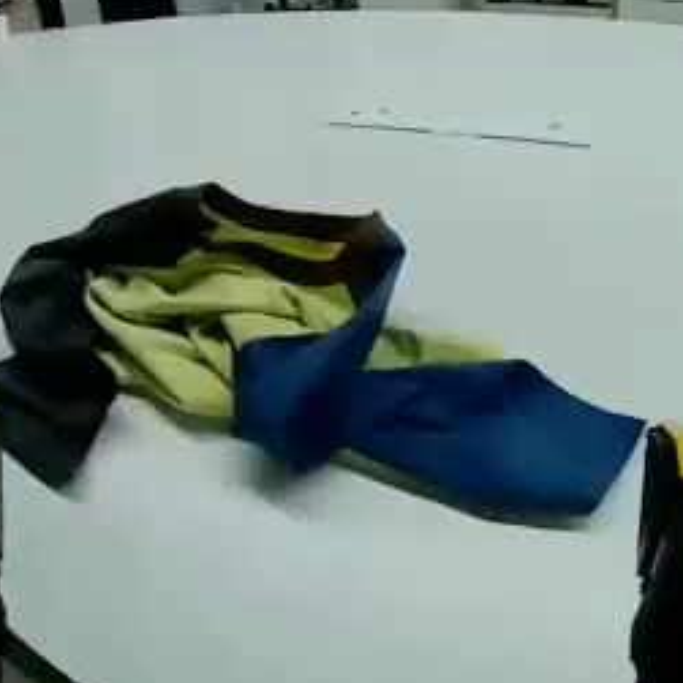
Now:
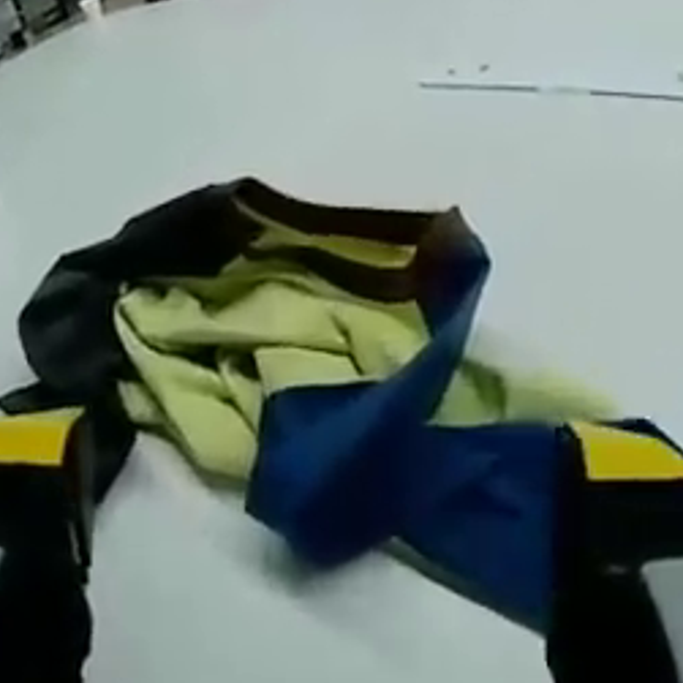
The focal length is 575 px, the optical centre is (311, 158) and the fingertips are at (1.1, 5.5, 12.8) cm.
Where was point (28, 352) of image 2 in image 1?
[10, 326]
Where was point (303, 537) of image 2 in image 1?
[282, 446]
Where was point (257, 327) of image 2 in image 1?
[221, 299]
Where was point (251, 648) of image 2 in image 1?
[241, 548]
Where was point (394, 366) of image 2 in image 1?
[331, 327]
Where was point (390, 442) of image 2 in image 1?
[339, 375]
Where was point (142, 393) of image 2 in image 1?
[120, 358]
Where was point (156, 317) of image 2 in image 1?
[126, 296]
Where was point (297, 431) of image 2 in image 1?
[268, 370]
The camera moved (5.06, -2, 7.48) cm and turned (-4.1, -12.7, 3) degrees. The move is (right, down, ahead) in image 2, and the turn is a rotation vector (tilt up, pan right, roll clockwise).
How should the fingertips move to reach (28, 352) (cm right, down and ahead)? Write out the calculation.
In image 1: (10, 326)
Lens distortion: large, but it has little effect on this depth
Without the rotation = (10, 326) rotated by (4.1, 12.7, -3) degrees = (168, 281)
Parallax in x = 168 − 28 = 140 px
Pixels from centre = 168 − 311 = -143 px
Depth = (focal length × move right − pixels from centre × move ahead) ÷ parallax = (575 × 5.06 − (-143) × 7.48) ÷ 140 = (2909.5 − (-1069.64)) ÷ 140 = 3979.14 ÷ 140 = 28.4 cm
Right of the camera ≈ -16.0 cm
Down from the camera ≈ 11.0 cm
Offset = (right, down, depth) − fingertips = (-16.0, 11.0, 28.4) − (1.1, 5.5, 12.8) = (-17.1, 5.5, 15.6) cm
If I closed now, would that point be between the fingertips? no
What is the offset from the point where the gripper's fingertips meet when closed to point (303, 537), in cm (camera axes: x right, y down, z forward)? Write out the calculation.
In image 1: (282, 446)
Lens distortion: too large to triangulate
Estimated depth ≈ 17.3 cm
Right of the camera ≈ -0.3 cm
Down from the camera ≈ 13.5 cm
Offset = (right, down, depth) − fingertips = (-0.3, 13.5, 17.3) − (1.1, 5.5, 12.8) = (-1.4, 8.0, 4.5) cm
If I closed now, would that point be between the fingertips? no
